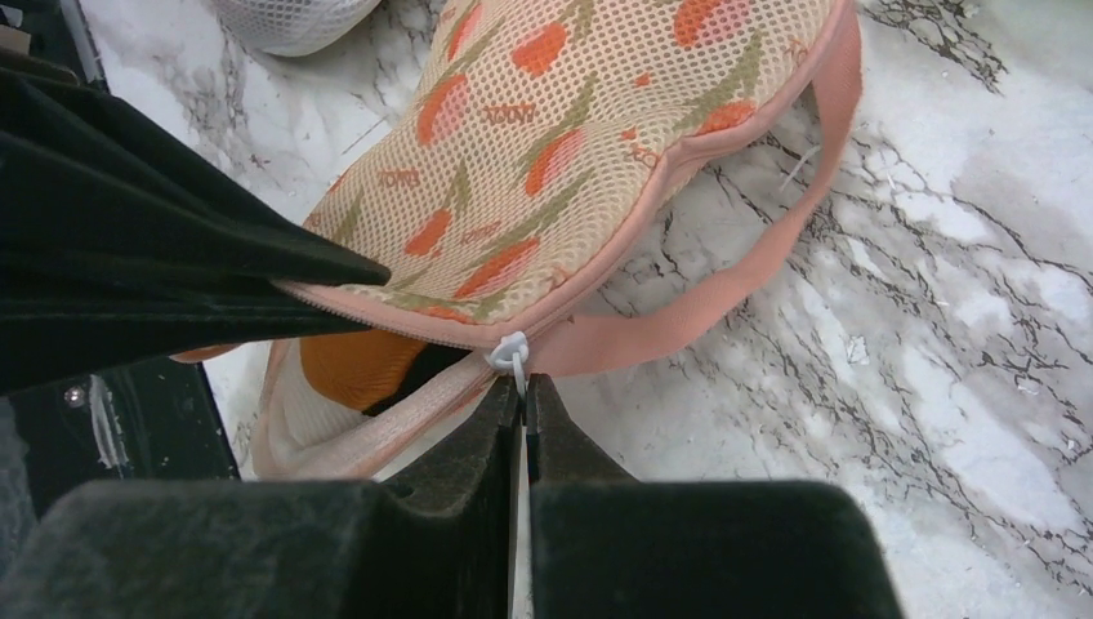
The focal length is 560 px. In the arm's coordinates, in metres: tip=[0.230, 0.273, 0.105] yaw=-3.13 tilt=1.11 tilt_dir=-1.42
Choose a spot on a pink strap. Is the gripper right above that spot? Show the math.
Pink strap: at (593, 344)
Where the gripper would land: (588, 402)
Error right in the picture ≈ 0.009 m
Error up in the picture ≈ 0.018 m
Picture right, in the arm's axes = (cos(yaw), sin(yaw)) = (cos(-3.13), sin(-3.13)) = (-1.000, -0.012)
Picture up, in the arm's axes = (-sin(yaw), cos(yaw)) = (0.012, -1.000)
Move = error right × picture right + error up × picture up = 0.009 × (-1.000, -0.012) + 0.018 × (0.012, -1.000) = (-0.009, -0.018) m
Target = tip + move = (0.230, 0.273) + (-0.009, -0.018) = (0.221, 0.255) m
Length of the move = √((-0.009)² + (-0.018)²) = 0.02012 m
Lined up (within 0.02 m)? 0.02012 ≥ 0.02, so no
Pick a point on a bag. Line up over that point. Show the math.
Bag: at (585, 97)
Where the gripper would land: (588, 402)
Error right in the picture ≈ 0.014 m
Error up in the picture ≈ 0.097 m
Picture right, in the arm's axes = (cos(yaw), sin(yaw)) = (cos(-3.13), sin(-3.13)) = (-1.000, -0.012)
Picture up, in the arm's axes = (-sin(yaw), cos(yaw)) = (0.012, -1.000)
Move = error right × picture right + error up × picture up = 0.014 × (-1.000, -0.012) + 0.097 × (0.012, -1.000) = (-0.013, -0.097) m
Target = tip + move = (0.230, 0.273) + (-0.013, -0.097) = (0.217, 0.176) m
Length of the move = √((-0.013)² + (-0.097)²) = 0.098 m
Already lined up (within 0.02 m)? 0.098 ≥ 0.02, so no
